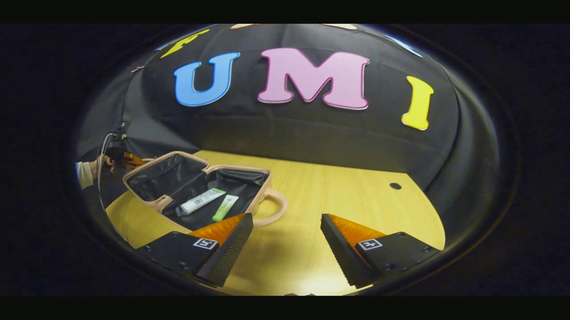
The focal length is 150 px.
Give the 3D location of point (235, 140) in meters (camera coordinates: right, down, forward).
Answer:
(-0.215, -0.111, 0.579)

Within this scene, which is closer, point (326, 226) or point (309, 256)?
point (326, 226)

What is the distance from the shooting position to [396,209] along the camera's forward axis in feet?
1.147

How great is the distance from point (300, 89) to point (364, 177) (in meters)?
0.457

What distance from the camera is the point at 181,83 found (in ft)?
1.307

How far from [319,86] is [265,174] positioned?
0.364 metres

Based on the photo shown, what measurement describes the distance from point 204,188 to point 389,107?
0.717 m

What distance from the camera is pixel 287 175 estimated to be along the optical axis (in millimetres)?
526

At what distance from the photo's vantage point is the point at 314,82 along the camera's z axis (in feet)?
1.245

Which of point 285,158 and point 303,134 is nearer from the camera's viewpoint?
point 303,134

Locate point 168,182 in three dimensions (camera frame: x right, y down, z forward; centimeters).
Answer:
(-39.0, 7.4, 35.3)

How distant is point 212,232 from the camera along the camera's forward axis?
0.093 m

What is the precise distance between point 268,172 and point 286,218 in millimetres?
162

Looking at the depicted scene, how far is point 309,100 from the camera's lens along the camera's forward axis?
0.422 m

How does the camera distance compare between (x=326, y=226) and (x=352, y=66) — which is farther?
(x=352, y=66)

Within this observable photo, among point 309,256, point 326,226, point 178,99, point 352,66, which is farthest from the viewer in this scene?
point 178,99

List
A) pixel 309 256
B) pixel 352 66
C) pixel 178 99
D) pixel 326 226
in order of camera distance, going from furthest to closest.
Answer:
pixel 178 99, pixel 352 66, pixel 309 256, pixel 326 226

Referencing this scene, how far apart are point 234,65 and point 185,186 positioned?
48.8 cm

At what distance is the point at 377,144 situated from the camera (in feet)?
1.577

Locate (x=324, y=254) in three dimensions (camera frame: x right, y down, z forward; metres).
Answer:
(0.083, 0.220, 0.238)

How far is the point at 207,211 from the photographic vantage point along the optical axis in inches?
12.53

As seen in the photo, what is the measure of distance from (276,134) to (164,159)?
48.1cm

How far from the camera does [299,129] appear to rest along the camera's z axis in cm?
49.9
